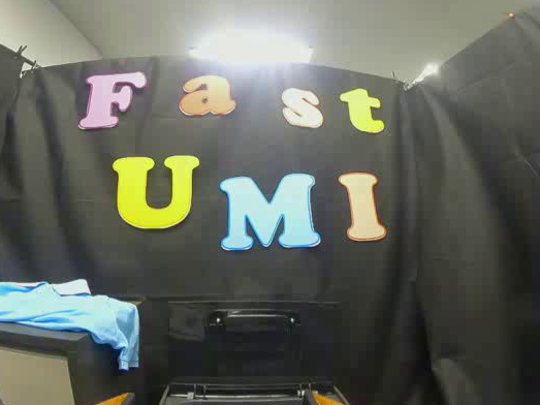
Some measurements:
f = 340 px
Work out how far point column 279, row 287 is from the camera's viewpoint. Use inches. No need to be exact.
Around 44 inches

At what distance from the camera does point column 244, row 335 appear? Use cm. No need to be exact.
Around 62 centimetres

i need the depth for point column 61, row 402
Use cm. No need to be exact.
Around 30 centimetres

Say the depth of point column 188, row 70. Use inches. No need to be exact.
Around 54 inches

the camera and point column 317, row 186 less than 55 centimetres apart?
No

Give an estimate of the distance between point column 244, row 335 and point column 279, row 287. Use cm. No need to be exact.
Around 52 centimetres

